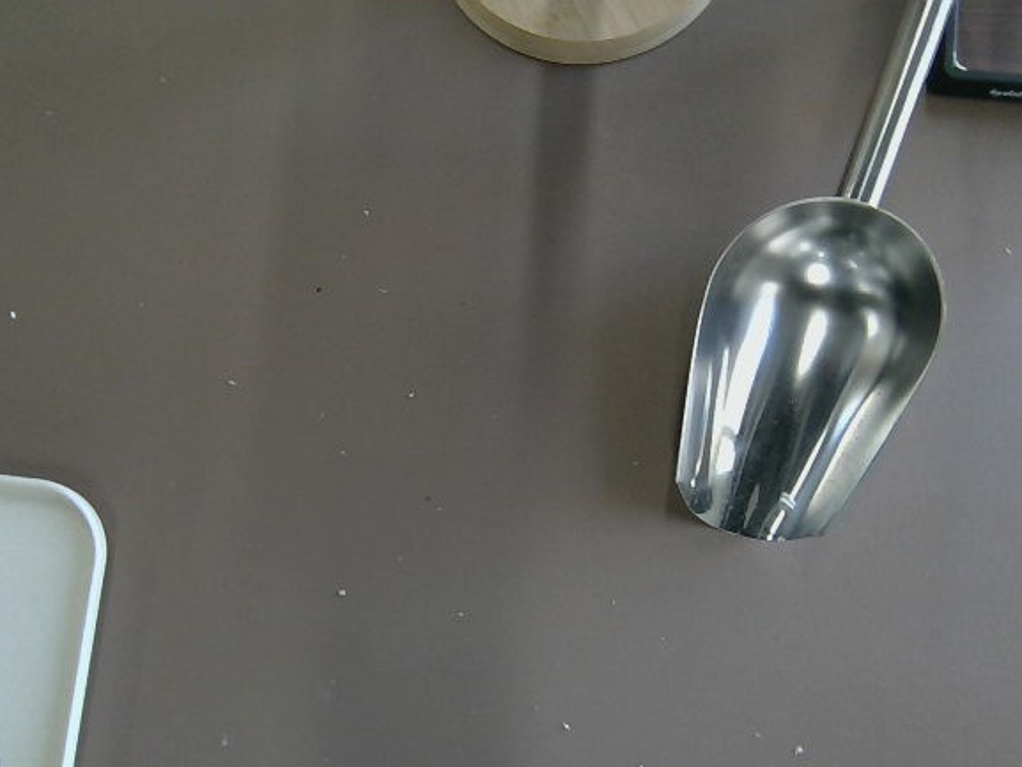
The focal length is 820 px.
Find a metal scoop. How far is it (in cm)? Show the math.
Position in the image: (822, 305)
Edge pixels: (759, 220), (939, 326)
Span in pixels = √((939 - 759)² + (326 - 220)²) = 209 px
Physical span ≈ 8.6 cm
Depth = focal length · physical span / span in pixels = 820 · 8.6 / 209 = 33.7 cm
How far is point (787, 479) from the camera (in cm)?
35.2
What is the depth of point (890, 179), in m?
0.385
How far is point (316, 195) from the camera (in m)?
0.395
